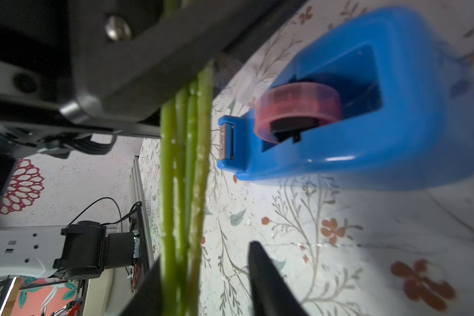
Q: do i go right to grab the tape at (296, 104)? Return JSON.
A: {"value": true}
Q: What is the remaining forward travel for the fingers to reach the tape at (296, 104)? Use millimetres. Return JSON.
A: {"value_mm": 13}
